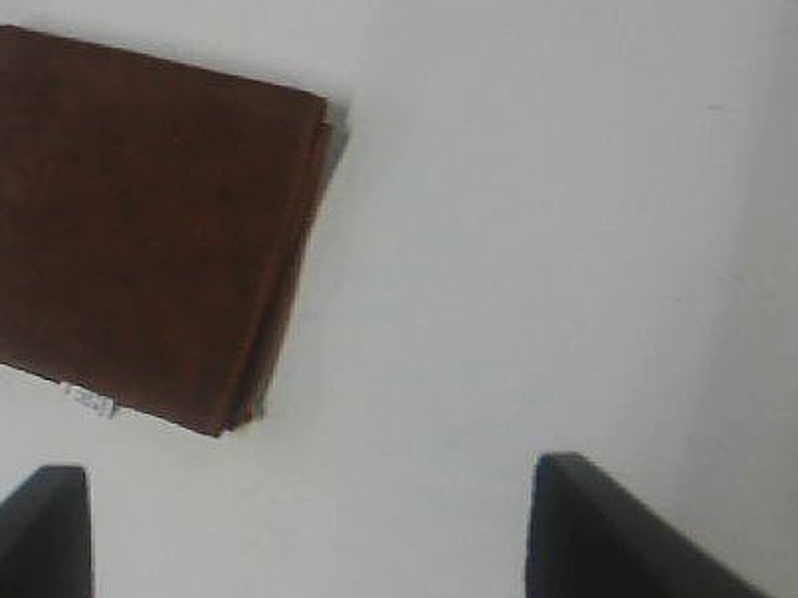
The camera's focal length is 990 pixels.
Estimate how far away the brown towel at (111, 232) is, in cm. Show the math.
True span ≈ 14.4 cm
Opposite edges: (60, 380), (171, 63)
Span in pixels = √((171 - 60)² + (380 - 63)²) = 336 px
Distance = focal length · true span / span in pixels = 990 · 14.4 / 336 = 42.4 cm
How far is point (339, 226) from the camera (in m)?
0.420
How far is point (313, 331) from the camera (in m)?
0.413
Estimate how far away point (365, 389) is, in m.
0.404
